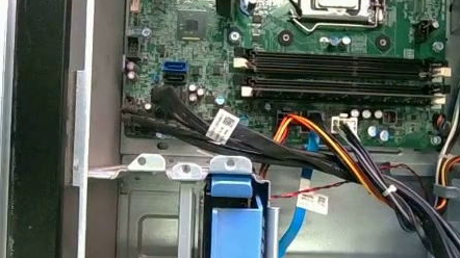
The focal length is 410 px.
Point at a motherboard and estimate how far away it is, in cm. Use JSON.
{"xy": [276, 6], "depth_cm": 31.1}
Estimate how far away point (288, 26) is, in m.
0.311
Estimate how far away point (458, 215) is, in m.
0.282
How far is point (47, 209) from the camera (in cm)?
15.0
